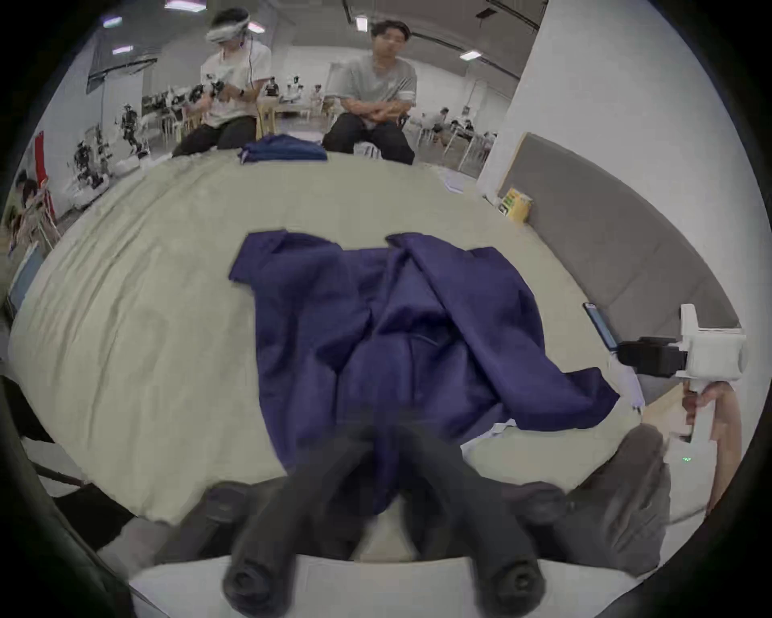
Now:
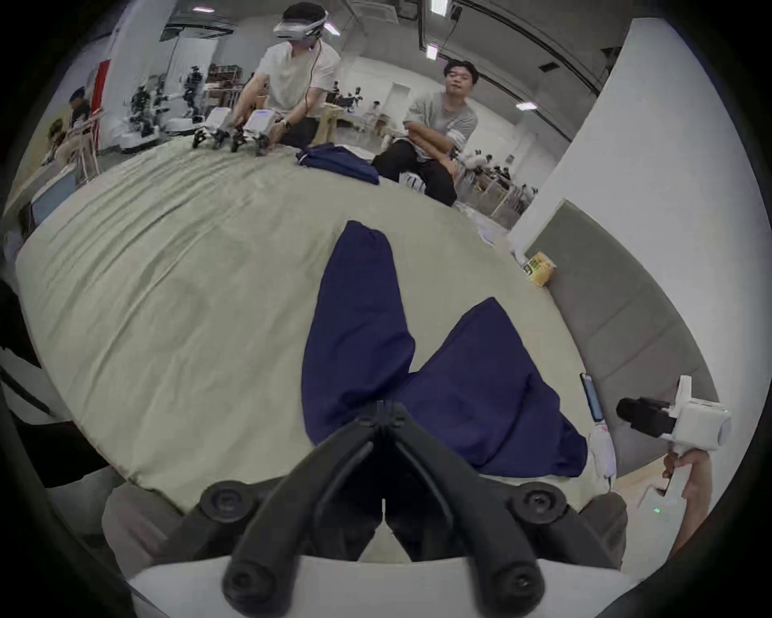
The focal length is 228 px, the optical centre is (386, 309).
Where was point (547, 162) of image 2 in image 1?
[501, 103]
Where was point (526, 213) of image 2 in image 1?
[490, 155]
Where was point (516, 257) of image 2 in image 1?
[488, 199]
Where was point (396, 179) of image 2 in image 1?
[350, 151]
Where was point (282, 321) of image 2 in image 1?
[239, 320]
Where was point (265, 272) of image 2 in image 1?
[217, 276]
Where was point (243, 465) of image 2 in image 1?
[228, 477]
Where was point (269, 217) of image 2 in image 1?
[216, 221]
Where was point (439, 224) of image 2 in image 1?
[398, 183]
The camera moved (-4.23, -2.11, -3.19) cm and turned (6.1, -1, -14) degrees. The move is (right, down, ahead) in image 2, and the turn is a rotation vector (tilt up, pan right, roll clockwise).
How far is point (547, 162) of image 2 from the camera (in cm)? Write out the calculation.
In image 1: (501, 103)
Lens distortion: too large to triangulate
Estimated depth ≈ 497.8 cm
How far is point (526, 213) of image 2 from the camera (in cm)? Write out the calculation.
In image 1: (490, 155)
Lens distortion: too large to triangulate
Estimated depth ≈ 131.0 cm
